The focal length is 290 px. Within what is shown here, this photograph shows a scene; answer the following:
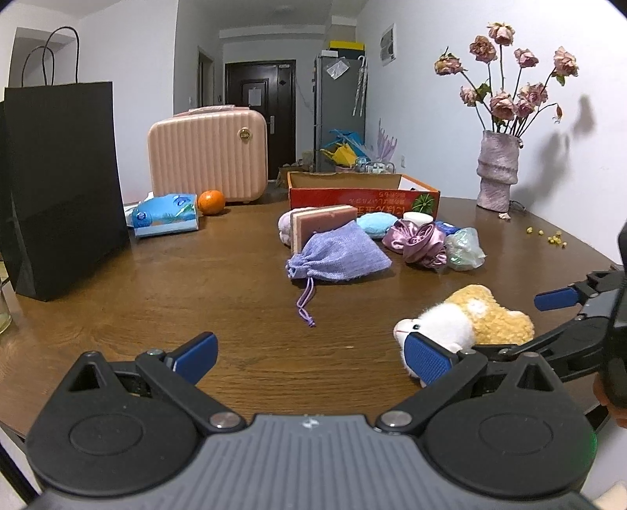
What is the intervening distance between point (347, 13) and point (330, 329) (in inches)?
162.96

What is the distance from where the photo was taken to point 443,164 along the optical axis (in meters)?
1.471

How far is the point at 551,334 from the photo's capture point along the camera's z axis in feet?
0.478

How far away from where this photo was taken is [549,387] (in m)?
0.062

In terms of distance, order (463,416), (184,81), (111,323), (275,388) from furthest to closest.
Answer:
(184,81)
(111,323)
(275,388)
(463,416)

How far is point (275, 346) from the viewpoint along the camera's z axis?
0.899ft

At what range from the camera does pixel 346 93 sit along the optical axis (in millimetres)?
2875

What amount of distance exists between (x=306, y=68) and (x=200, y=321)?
5106mm

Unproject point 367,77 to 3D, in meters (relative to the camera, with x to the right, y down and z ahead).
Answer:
(0.612, -2.057, 2.745)

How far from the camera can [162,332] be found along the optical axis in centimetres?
28.2

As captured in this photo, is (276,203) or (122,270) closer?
(122,270)

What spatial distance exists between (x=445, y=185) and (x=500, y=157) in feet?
2.697

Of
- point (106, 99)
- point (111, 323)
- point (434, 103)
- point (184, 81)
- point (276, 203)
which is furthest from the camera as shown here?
point (184, 81)

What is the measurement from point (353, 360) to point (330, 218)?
227 mm

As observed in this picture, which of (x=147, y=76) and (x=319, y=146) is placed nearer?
(x=147, y=76)

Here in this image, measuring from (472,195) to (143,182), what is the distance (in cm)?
296.8

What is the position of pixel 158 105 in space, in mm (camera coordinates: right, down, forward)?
(-1529, -1560, 2319)

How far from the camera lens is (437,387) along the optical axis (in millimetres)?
72

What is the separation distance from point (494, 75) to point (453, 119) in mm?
432

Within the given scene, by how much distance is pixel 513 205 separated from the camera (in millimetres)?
802

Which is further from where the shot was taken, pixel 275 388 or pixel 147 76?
pixel 147 76

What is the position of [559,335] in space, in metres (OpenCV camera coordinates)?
(0.168, 0.050, 0.141)

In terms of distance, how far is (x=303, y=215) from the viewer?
16.17 inches
